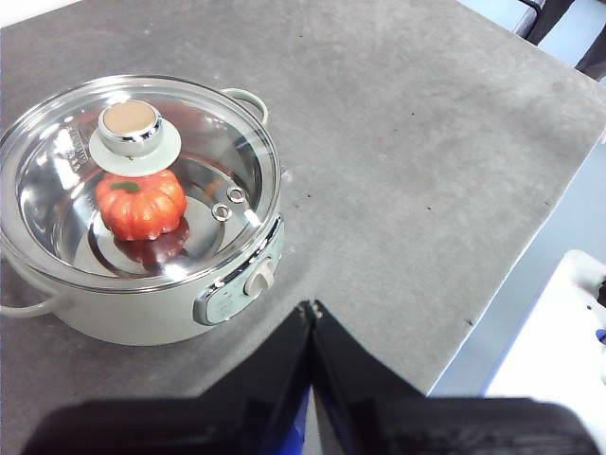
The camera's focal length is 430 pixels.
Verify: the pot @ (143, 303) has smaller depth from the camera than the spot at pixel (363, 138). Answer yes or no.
Yes

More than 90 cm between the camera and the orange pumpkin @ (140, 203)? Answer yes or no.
No

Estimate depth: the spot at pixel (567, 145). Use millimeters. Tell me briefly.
The camera is separated from the spot at pixel (567, 145) by 687 mm.

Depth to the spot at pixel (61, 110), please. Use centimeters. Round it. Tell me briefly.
The spot at pixel (61, 110) appears at a camera distance of 41 cm.

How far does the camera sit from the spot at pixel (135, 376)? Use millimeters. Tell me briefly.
The camera is separated from the spot at pixel (135, 376) by 417 mm.

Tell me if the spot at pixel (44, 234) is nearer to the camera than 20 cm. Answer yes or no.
No

